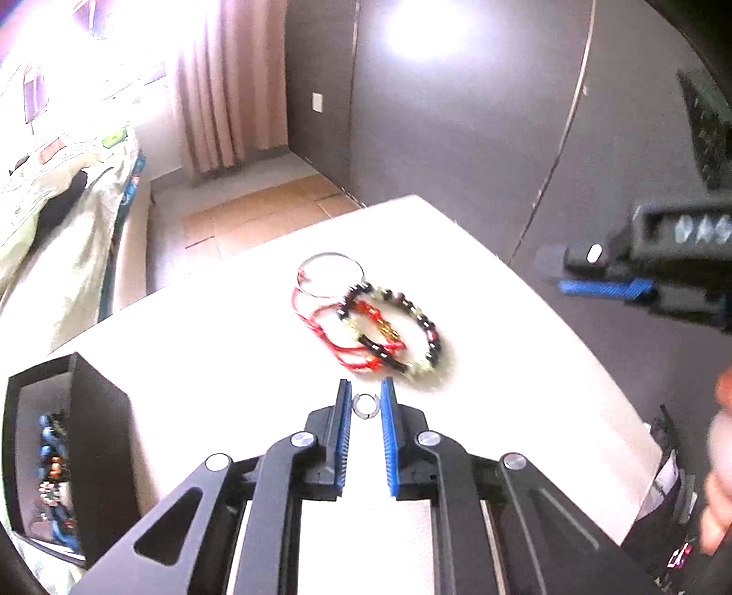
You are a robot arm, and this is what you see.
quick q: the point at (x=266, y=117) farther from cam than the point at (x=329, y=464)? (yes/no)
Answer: Yes.
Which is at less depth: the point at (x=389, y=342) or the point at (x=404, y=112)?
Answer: It looks like the point at (x=389, y=342) is nearer.
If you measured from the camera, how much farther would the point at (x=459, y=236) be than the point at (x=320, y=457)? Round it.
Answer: The point at (x=459, y=236) is farther by 18 centimetres.
